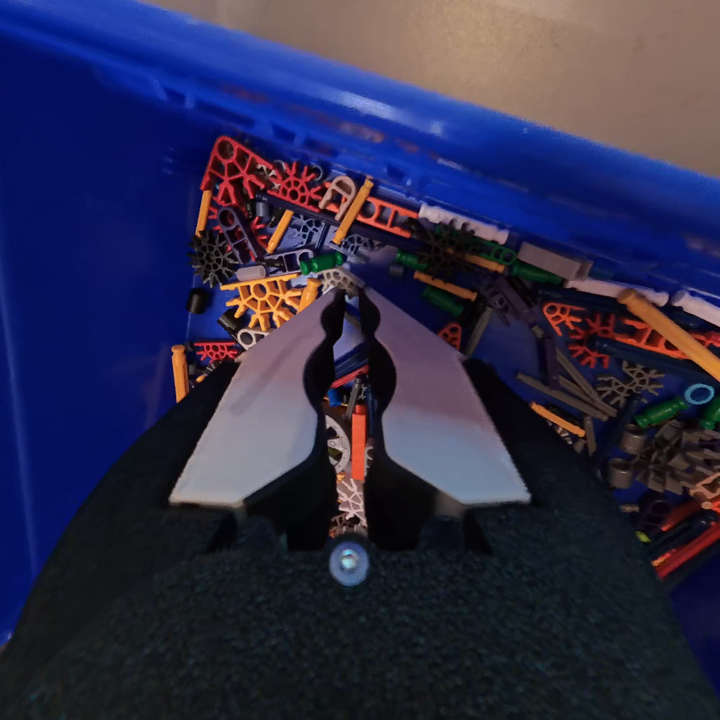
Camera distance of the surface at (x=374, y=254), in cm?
Roughly 14.5 centimetres from the viewpoint.
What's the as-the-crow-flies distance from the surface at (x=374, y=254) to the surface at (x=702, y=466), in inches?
Estimated: 5.5 inches.
